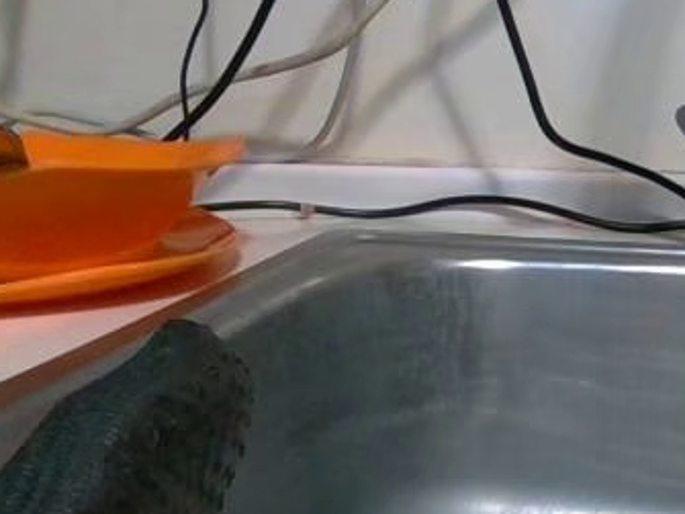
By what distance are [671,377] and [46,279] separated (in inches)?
13.25

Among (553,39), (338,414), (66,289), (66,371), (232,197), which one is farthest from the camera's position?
(232,197)

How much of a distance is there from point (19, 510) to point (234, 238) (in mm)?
392

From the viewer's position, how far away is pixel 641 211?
0.535 meters

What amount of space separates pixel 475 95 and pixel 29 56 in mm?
360

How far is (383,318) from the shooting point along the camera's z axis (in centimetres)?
47.2

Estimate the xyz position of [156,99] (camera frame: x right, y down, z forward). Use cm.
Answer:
(-13.7, -11.7, 66.2)

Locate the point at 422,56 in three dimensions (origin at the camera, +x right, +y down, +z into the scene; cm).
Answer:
(5.8, -14.0, 59.0)

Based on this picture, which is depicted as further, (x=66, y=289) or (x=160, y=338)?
(x=66, y=289)

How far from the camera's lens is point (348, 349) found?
45.5 cm

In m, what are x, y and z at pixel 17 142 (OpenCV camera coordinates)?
(-0.129, -0.045, 0.361)

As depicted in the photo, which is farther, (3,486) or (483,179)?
(483,179)

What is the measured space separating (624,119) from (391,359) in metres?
0.234

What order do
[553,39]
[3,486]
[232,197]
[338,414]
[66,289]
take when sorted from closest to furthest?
[3,486], [66,289], [338,414], [553,39], [232,197]

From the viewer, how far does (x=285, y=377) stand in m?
0.409

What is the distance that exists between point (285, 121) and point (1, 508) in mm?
581

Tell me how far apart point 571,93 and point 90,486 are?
53.4cm

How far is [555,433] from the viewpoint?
489 mm

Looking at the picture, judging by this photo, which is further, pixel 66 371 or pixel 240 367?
pixel 66 371

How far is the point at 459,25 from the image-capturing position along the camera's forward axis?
57.6 cm

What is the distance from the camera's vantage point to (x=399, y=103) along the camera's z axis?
0.604m

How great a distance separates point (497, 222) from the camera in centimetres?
56.8

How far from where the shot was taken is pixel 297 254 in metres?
0.493
